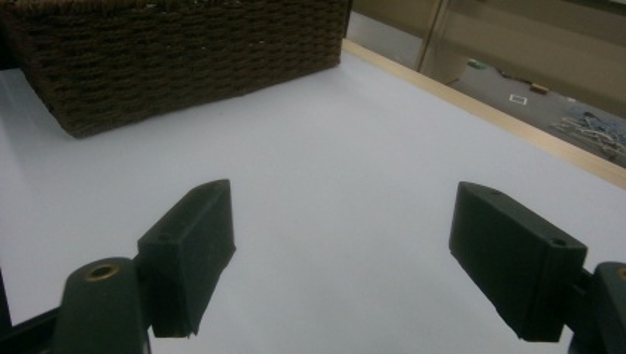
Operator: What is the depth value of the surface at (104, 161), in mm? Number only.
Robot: 300
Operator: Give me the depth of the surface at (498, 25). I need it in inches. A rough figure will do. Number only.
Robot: 57
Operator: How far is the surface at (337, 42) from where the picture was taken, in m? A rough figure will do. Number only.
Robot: 0.48
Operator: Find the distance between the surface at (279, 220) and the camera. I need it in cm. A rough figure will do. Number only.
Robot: 27
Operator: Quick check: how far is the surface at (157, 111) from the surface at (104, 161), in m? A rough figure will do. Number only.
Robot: 0.08
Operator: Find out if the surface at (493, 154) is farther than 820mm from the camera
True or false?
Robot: false
